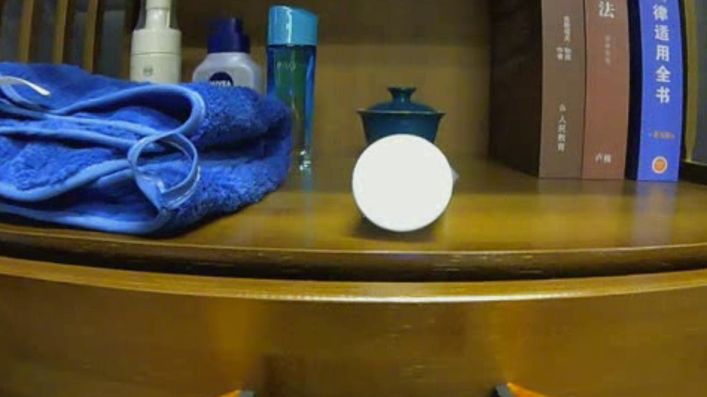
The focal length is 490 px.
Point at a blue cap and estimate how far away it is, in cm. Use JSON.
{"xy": [228, 31], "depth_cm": 36.5}
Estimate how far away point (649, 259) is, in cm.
15.5
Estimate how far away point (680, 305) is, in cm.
13.1
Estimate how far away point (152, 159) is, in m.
0.167
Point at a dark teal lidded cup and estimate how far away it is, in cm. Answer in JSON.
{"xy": [401, 116], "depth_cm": 37.1}
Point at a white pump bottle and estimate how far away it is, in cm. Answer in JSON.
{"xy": [155, 31], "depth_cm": 34.2}
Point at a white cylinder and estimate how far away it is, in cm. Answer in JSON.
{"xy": [401, 183], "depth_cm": 17.7}
